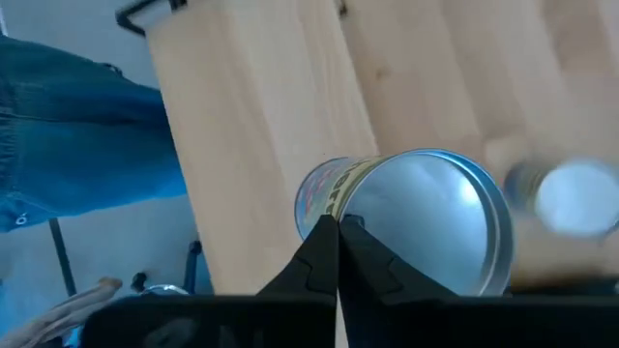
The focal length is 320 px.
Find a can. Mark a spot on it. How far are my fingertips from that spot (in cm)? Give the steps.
Where the fingertips would meet: at (339, 227), depth ≈ 10.9 cm
Can: at (566, 191), depth ≈ 26.6 cm
Forward = object depth − fingertip depth = 26.6 − 10.9 = 15.7 cm
Right of the fingertips ≈ 20.7 cm
Down from the fingertips ≈ -0.2 cm
Straight-line distance = √(forward² + right² + down²) = √(15.7² + 20.7² + (-0.2)²) = 26.0 cm
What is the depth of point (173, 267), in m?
1.577
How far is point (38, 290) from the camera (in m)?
1.905
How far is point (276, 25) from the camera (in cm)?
28.1
